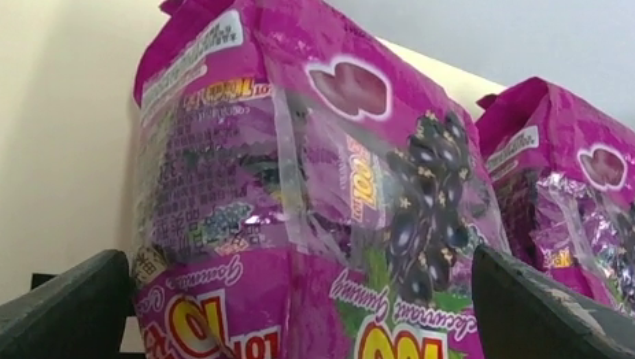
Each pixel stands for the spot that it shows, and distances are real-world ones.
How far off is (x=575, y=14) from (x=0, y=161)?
518mm

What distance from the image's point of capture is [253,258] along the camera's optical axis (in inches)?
5.39

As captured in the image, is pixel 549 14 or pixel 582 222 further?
pixel 549 14

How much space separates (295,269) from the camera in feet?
0.458

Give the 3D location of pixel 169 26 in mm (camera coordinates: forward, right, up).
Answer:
(184, -46, 48)

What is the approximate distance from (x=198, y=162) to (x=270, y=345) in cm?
5.0

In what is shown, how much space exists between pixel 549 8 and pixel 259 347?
20.13 inches

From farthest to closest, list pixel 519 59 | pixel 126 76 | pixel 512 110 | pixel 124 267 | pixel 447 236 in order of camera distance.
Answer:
pixel 519 59 → pixel 512 110 → pixel 126 76 → pixel 447 236 → pixel 124 267

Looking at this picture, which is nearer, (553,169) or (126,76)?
(126,76)

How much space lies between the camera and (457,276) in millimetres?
199

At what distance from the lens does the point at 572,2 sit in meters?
0.541

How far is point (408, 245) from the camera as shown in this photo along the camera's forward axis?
18.0 cm

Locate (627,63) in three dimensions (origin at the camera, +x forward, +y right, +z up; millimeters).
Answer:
(610, 316, 118)

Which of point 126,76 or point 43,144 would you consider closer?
point 43,144

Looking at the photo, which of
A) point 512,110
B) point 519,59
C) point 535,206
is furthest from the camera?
point 519,59

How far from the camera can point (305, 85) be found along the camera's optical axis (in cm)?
17.2

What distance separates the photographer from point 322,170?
16.2 cm

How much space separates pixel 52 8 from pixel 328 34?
0.385 ft

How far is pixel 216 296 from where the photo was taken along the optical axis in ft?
0.440

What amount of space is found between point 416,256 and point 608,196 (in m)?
0.150

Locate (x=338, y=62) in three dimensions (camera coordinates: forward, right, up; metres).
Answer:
(0.188, 0.006, 0.037)

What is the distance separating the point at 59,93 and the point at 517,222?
196 mm

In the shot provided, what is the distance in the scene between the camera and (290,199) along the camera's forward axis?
151mm
